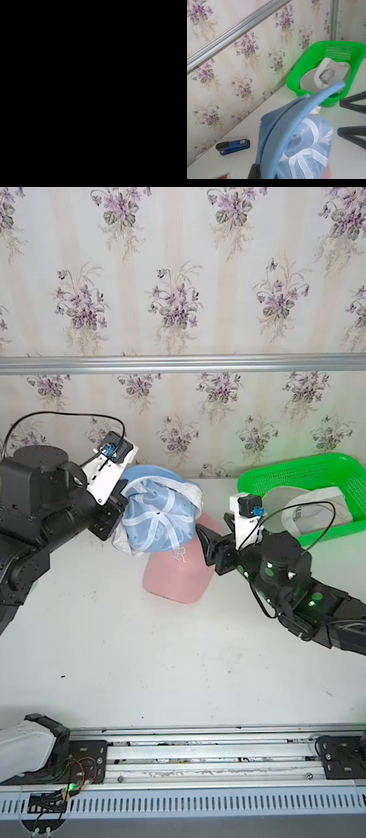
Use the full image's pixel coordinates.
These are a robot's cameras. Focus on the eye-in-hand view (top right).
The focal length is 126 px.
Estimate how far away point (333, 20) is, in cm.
76.2
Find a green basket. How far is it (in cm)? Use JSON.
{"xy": [292, 80], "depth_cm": 64.3}
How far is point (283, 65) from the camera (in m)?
0.73
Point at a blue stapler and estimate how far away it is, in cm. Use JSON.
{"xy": [234, 146], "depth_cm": 56.9}
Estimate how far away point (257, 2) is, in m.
0.51
